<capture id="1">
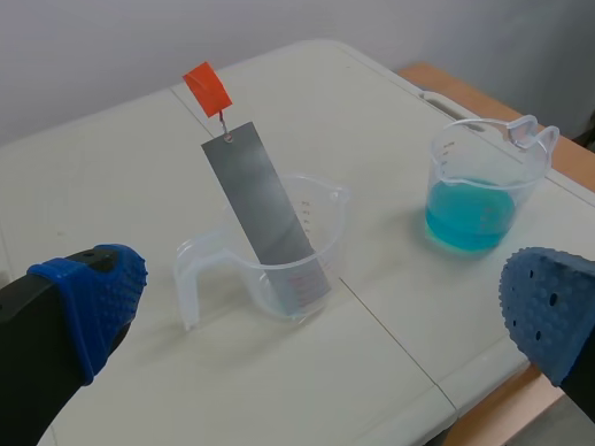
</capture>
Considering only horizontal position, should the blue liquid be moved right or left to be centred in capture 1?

left

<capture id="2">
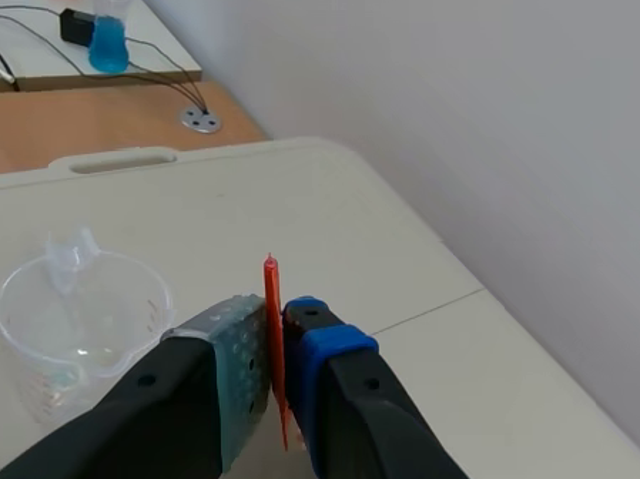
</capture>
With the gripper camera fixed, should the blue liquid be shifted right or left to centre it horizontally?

right

